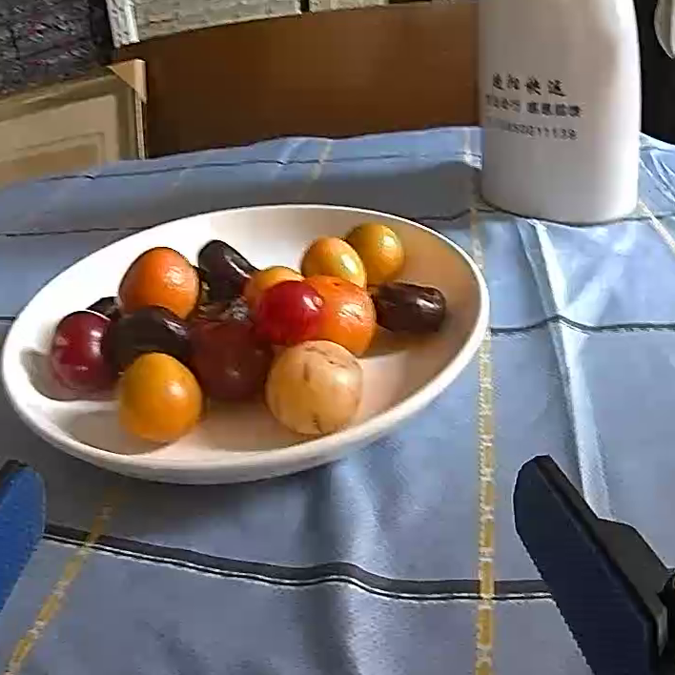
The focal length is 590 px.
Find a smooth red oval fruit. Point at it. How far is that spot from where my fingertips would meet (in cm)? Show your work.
Where the fingertips would meet: pixel (286, 459), depth ≈ 12.9 cm
Smooth red oval fruit: pixel (78, 361), depth ≈ 27.4 cm
Ahead = object depth - fingertip depth = 27.4 - 12.9 = 14.5 cm
Right of the fingertips ≈ -10.0 cm
Down from the fingertips ≈ -0.5 cm
Total distance = sqrt(ahead^2 + right^2 + down^2) = sqrt(14.5^2 + (-10.0)^2 + (-0.5)^2) = 17.6 cm
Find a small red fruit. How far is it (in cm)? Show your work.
Pixel: (290, 309)
Edges: (255, 313), (322, 313)
Size in pixels = 322 - 255 = 67 px
Real size ≈ 3.1 cm
Depth = focal length * real size / size in pixels = 590 * 3.1 / 67 = 27.3 cm
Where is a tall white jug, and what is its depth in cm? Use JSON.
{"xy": [561, 86], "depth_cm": 37.4}
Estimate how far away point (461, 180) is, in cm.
52.5
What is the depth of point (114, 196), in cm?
63.1
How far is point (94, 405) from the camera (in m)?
0.282
